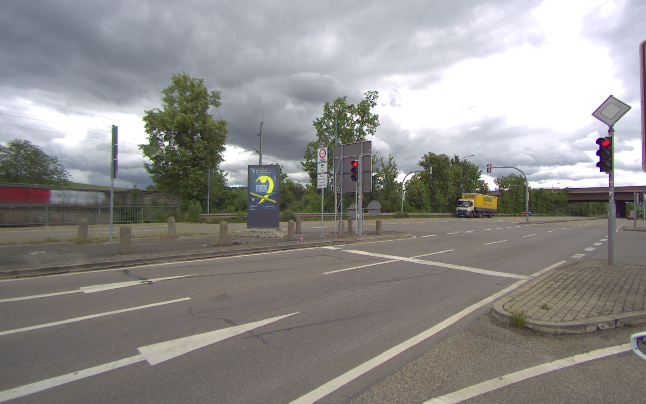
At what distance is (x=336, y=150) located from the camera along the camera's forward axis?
675 inches

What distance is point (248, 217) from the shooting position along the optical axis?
14366 mm

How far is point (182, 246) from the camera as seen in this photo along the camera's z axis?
9.54 meters

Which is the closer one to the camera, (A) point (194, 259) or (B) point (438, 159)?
(A) point (194, 259)

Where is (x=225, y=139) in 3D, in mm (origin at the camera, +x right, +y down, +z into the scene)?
(-7693, -4793, 25393)

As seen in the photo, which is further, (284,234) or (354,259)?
(284,234)

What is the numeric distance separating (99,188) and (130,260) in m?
21.6

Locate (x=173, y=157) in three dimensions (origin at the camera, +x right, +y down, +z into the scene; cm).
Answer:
(-1059, -316, 2302)

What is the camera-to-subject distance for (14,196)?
21.7 metres

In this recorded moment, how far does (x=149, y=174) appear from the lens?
75.9ft

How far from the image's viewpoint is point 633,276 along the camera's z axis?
21.8 feet

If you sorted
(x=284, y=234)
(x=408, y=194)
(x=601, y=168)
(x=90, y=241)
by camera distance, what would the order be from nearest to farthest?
(x=601, y=168)
(x=90, y=241)
(x=284, y=234)
(x=408, y=194)

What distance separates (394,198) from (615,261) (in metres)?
36.6

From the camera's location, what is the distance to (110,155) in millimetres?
11035

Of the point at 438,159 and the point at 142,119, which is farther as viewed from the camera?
the point at 438,159

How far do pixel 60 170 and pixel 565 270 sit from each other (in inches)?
2049

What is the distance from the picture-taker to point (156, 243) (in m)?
9.94

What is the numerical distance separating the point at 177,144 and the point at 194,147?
2.55 metres

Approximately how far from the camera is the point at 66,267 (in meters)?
6.91

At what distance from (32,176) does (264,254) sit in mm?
45324

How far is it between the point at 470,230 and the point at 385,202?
77.8ft

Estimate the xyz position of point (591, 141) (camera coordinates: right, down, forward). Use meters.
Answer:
(7.29, -1.65, 9.05)

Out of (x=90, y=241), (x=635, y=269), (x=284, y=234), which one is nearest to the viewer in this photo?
(x=635, y=269)
